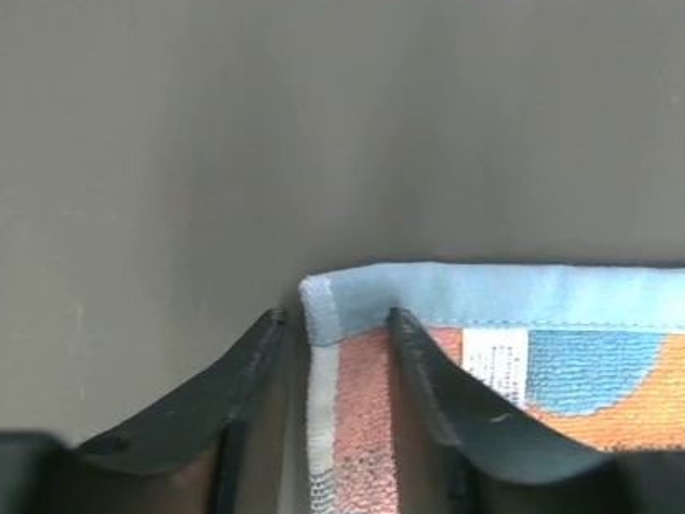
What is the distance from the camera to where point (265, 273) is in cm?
15.0

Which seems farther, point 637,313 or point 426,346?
point 637,313

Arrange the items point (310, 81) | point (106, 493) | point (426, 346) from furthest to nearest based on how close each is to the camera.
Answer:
point (310, 81) → point (426, 346) → point (106, 493)

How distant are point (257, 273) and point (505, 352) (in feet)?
0.200

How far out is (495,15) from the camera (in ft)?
0.477

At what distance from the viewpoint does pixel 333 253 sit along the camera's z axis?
150 mm

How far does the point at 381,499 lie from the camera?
0.155 m

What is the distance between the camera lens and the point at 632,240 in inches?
6.07

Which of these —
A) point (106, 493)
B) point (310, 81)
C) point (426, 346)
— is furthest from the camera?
point (310, 81)

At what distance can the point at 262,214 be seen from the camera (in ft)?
0.485

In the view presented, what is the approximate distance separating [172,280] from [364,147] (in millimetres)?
54

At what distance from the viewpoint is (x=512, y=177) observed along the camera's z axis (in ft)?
0.493

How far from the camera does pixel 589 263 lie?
0.154 metres

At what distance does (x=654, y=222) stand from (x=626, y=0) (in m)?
0.052

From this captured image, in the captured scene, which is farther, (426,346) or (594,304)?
(594,304)

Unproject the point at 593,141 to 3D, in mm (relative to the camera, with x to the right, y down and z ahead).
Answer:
(58, -27, 150)

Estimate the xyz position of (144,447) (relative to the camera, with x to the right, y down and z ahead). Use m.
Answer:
(-0.023, 0.022, 0.074)

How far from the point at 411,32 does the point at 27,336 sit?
0.368 feet

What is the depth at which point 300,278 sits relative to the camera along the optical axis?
150 mm

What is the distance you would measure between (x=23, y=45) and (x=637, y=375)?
0.528 ft

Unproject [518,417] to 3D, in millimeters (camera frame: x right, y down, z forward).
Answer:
(24, 22, 89)

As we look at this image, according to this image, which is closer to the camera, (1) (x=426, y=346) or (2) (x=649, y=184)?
(1) (x=426, y=346)

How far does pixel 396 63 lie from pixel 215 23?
0.135 ft
